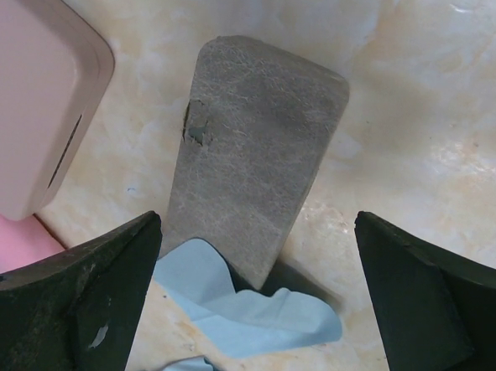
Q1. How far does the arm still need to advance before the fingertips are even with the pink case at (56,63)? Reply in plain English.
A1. 7.1 centimeters from the fingertips.

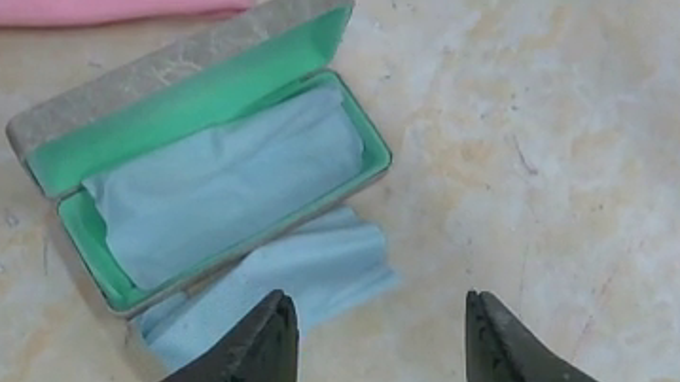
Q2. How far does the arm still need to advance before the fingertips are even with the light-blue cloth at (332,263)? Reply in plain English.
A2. 14.2 centimeters from the fingertips.

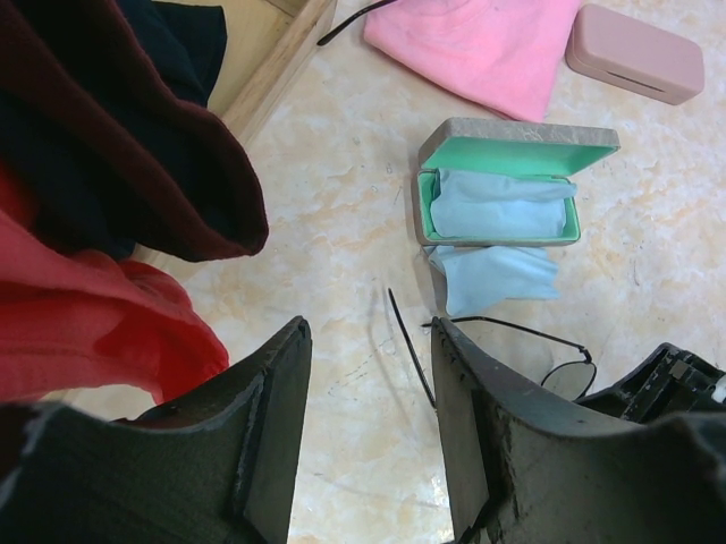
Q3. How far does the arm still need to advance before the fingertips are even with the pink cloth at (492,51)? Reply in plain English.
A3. 36.2 centimeters from the fingertips.

